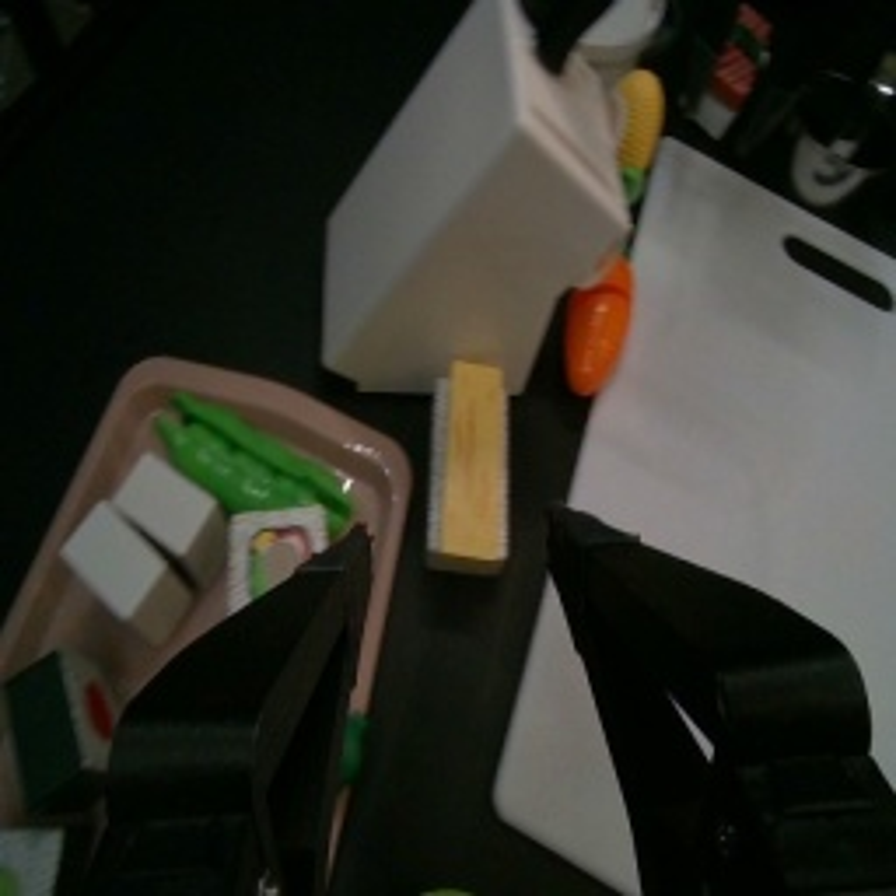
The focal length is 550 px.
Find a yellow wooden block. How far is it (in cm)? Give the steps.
Position in the image: (470, 463)
Opposite edges: (432, 467), (505, 467)
Size in the image = 505 − 432 = 73 px
Actual size ≈ 3.5 cm
Distance = focal length × actual size / size in the image = 550 × 3.5 / 73 = 26.4 cm
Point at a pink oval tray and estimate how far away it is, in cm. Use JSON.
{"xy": [85, 456], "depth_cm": 25.4}
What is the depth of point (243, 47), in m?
0.39
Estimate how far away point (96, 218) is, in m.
0.32
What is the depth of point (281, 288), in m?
0.32
